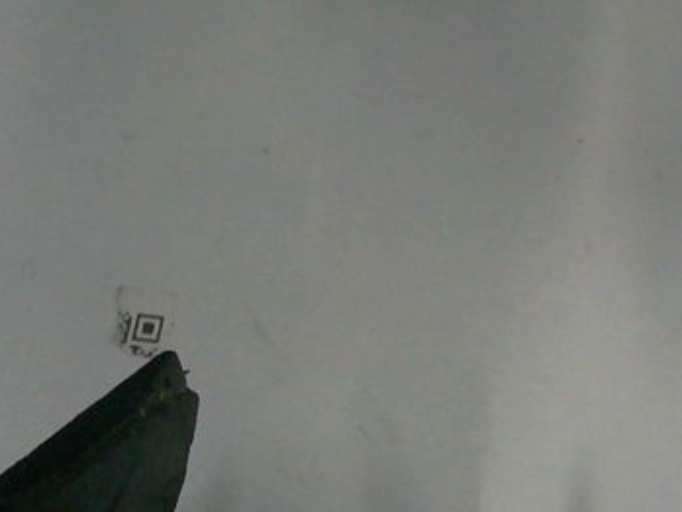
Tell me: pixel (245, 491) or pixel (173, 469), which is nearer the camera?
pixel (173, 469)
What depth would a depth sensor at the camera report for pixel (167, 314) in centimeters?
22.5
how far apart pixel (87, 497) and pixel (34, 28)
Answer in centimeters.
21.2
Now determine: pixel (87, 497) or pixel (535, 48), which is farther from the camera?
pixel (535, 48)
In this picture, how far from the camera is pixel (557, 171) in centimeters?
22.6
